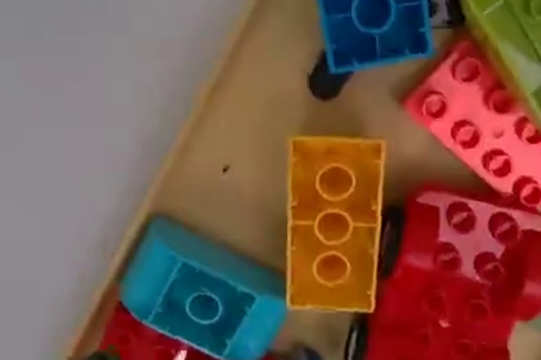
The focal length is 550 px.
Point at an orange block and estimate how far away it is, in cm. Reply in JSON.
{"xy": [335, 223], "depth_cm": 19.5}
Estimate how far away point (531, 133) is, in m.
0.196
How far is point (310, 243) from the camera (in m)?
0.197
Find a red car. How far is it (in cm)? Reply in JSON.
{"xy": [444, 313], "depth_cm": 20.3}
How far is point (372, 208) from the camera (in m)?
0.191
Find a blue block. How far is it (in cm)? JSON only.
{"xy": [374, 10], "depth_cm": 16.9}
